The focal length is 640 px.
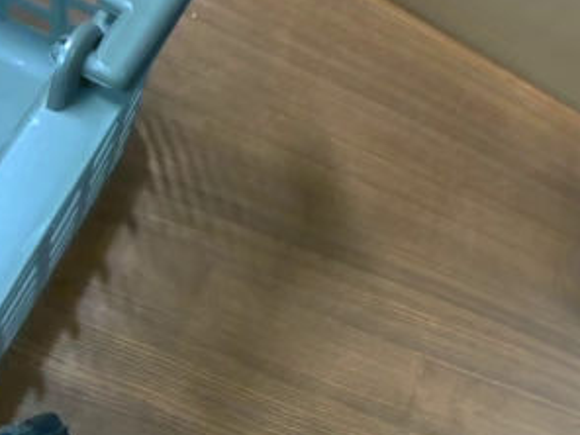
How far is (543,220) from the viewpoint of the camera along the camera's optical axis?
1.682 ft

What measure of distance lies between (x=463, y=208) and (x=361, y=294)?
11.7 cm

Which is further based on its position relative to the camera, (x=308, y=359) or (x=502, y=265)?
(x=502, y=265)

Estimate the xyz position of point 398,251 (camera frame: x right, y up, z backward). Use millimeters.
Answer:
(82, -26, -470)

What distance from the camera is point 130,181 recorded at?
440 millimetres

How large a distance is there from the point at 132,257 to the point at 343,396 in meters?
0.164

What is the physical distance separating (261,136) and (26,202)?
338 mm

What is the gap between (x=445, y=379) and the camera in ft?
1.458

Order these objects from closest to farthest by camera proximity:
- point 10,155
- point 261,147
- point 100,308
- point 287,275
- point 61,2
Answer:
point 10,155 < point 61,2 < point 100,308 < point 287,275 < point 261,147

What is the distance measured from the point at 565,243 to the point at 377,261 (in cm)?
17.5

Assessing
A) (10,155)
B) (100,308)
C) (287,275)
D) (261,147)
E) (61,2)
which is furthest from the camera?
(261,147)

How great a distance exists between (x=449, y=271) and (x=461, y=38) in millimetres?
218

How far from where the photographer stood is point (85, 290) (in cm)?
40.9

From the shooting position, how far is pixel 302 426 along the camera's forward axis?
411 mm

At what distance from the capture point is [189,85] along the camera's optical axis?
18.69 inches

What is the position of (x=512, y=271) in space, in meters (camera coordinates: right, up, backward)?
(0.177, -0.043, -0.488)

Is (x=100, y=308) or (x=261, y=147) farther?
(x=261, y=147)

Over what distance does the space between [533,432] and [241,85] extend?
336 mm

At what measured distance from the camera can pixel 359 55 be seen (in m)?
0.521

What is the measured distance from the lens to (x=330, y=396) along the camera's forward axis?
0.421 m

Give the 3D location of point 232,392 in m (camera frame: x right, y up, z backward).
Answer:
(-0.035, -0.110, -0.408)

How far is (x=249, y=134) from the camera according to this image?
473 millimetres

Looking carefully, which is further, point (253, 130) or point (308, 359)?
point (253, 130)
